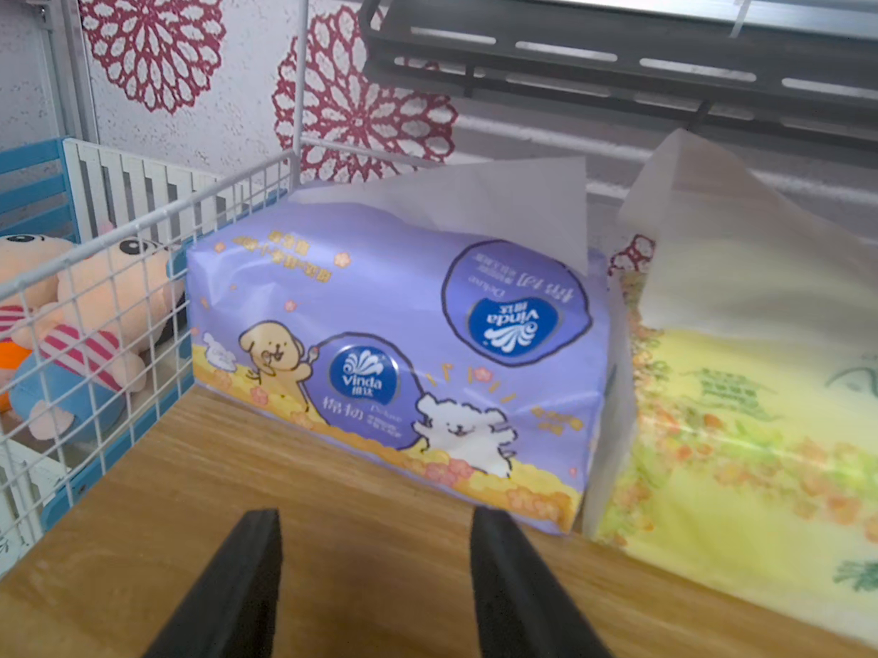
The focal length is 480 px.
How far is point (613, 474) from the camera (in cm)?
12.8
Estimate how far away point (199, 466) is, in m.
0.155
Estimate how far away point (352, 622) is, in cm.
12.1
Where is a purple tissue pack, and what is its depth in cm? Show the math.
Position in the image: (419, 342)
Endpoints: (189, 312), (603, 398)
Span in the image = sqrt((603 - 189)^2 + (398 - 312)^2) = 423 px
Real span: about 13.9 cm
Distance = focal length * real span / span in the image = 480 * 13.9 / 423 = 15.8 cm
